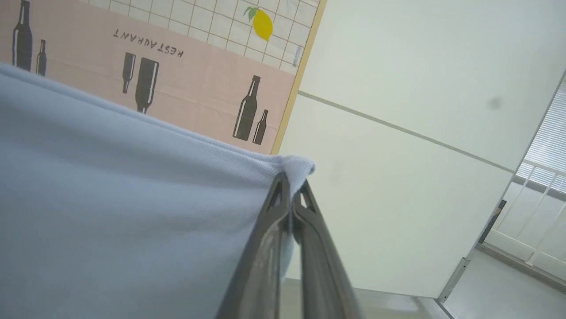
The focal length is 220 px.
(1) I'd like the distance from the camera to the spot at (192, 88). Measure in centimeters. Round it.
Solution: 64
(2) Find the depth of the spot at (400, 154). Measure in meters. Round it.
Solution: 0.91
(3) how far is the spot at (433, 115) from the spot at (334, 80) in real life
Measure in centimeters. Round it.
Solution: 45
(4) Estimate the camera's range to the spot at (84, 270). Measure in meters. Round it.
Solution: 0.15
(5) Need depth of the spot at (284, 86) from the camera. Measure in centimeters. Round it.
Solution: 67
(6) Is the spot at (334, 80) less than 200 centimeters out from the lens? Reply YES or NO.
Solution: YES
